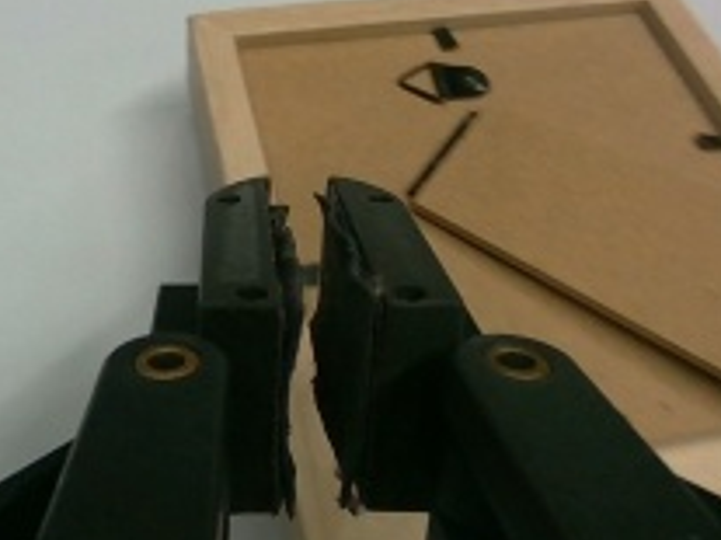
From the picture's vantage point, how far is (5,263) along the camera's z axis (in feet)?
0.51

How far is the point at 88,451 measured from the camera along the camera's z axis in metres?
0.06

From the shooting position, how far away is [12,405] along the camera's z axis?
0.467ft

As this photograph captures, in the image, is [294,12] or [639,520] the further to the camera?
[294,12]

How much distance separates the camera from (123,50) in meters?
0.19

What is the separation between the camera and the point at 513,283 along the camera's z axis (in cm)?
14.4

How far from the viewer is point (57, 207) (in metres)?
0.17

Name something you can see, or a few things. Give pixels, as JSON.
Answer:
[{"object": "small dark hanger", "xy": [444, 81]}]

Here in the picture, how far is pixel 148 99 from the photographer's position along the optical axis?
186mm

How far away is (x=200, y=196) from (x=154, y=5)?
2.65 inches

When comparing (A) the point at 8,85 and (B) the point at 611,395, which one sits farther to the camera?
(A) the point at 8,85

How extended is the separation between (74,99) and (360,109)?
76mm

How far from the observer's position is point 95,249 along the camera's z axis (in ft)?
0.53

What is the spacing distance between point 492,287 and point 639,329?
0.03m

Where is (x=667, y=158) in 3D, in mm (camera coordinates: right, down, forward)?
(63, -24, 170)

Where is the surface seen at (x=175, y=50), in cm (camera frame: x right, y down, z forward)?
(-5.0, -6.0, 19.6)

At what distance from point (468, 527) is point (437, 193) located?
0.278 ft

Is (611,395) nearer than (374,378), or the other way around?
(374,378)
